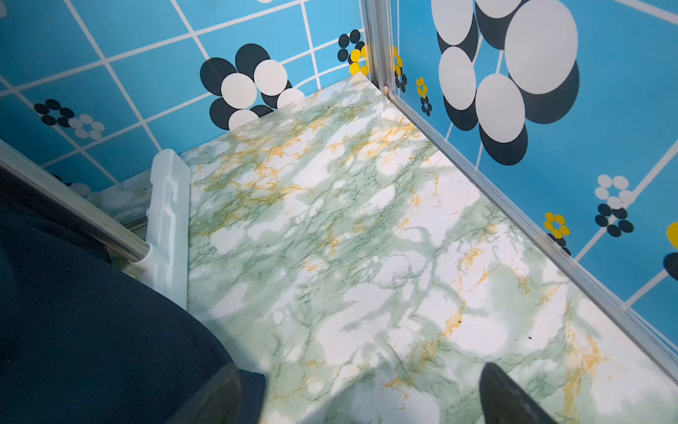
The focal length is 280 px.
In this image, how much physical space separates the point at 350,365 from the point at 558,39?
0.330 meters

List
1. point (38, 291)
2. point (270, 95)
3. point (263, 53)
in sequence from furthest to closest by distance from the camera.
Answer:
point (270, 95)
point (263, 53)
point (38, 291)

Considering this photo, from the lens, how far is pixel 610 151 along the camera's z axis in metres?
0.238

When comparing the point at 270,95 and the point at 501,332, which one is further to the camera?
the point at 270,95

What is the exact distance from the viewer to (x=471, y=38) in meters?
0.328

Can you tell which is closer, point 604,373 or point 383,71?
point 604,373

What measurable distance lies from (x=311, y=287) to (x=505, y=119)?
29.2cm

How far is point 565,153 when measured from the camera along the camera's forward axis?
277 mm

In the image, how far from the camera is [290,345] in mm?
279

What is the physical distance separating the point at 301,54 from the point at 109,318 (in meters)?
0.442

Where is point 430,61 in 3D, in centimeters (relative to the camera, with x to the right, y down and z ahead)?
(13.5, -20.6, 41.3)

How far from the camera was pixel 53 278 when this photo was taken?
20.9 centimetres

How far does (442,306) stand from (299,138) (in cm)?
32.4

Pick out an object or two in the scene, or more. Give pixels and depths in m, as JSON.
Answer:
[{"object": "navy fabric", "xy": [42, 322], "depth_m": 0.188}]

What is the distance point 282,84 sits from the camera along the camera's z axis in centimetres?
51.0

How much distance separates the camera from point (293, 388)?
25.6 centimetres

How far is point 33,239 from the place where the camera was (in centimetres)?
21.6

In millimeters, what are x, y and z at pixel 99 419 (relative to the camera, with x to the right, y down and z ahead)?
(-145, 118, 175)
